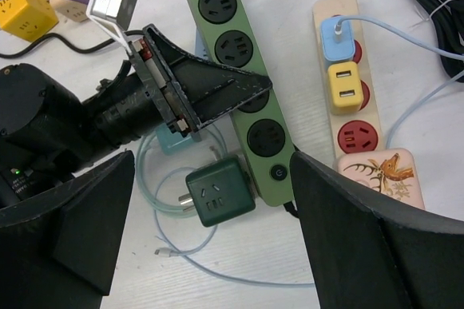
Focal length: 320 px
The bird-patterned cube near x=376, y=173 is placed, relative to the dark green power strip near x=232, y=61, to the right in this shot.
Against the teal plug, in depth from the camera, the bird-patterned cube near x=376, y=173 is closer.
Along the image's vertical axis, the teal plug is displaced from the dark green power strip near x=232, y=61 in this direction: down.
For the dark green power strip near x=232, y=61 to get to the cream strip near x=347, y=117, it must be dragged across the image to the right.
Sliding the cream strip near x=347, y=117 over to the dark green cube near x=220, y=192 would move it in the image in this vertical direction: down.
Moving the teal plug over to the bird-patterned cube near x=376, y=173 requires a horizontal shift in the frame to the right.
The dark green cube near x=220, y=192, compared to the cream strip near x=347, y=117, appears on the left side in the image.
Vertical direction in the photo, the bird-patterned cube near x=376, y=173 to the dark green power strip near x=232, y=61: up.
